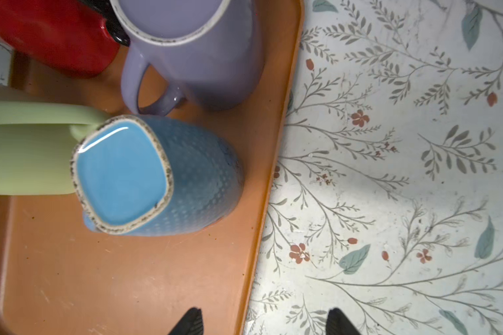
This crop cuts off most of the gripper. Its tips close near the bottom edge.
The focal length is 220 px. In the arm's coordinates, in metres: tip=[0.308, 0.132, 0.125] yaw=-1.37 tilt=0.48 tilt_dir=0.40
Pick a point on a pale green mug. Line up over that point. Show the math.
Pale green mug: pixel (2, 147)
Going straight down, the gripper lands at: (276, 250)
Error right in the picture ≈ -0.181 m
Error up in the picture ≈ 0.080 m
Picture right, in the arm's axes = (cos(yaw), sin(yaw)) = (cos(-1.37), sin(-1.37)) = (0.199, -0.980)
Picture up, in the arm's axes = (-sin(yaw), cos(yaw)) = (0.980, 0.199)
Move = error right × picture right + error up × picture up = -0.181 × (0.199, -0.980) + 0.080 × (0.980, 0.199) = (0.042, 0.193) m
Goal = tip + move = (0.308, 0.132) + (0.042, 0.193) = (0.350, 0.325) m
Distance to move = √(0.042² + 0.193²) = 0.198 m
Already lined up (within 0.02 m)? 0.198 ≥ 0.02, so no
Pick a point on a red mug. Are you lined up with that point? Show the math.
Red mug: pixel (57, 32)
Going straight down, the gripper lands at: (276, 250)
Error right in the picture ≈ -0.162 m
Error up in the picture ≈ 0.166 m
Picture right, in the arm's axes = (cos(yaw), sin(yaw)) = (cos(-1.37), sin(-1.37)) = (0.199, -0.980)
Picture up, in the arm's axes = (-sin(yaw), cos(yaw)) = (0.980, 0.199)
Move = error right × picture right + error up × picture up = -0.162 × (0.199, -0.980) + 0.166 × (0.980, 0.199) = (0.130, 0.192) m
Goal = tip + move = (0.308, 0.132) + (0.130, 0.192) = (0.438, 0.324) m
Distance to move = √(0.130² + 0.192²) = 0.232 m
Lined up (within 0.02 m)? 0.232 ≥ 0.02, so no
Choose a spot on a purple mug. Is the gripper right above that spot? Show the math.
Purple mug: pixel (198, 40)
Going straight down, the gripper lands at: (276, 250)
Error right in the picture ≈ -0.037 m
Error up in the picture ≈ 0.129 m
Picture right, in the arm's axes = (cos(yaw), sin(yaw)) = (cos(-1.37), sin(-1.37)) = (0.199, -0.980)
Picture up, in the arm's axes = (-sin(yaw), cos(yaw)) = (0.980, 0.199)
Move = error right × picture right + error up × picture up = -0.037 × (0.199, -0.980) + 0.129 × (0.980, 0.199) = (0.119, 0.062) m
Goal = tip + move = (0.308, 0.132) + (0.119, 0.062) = (0.427, 0.194) m
Distance to move = √(0.119² + 0.062²) = 0.134 m
Lined up (within 0.02 m)? 0.134 ≥ 0.02, so no
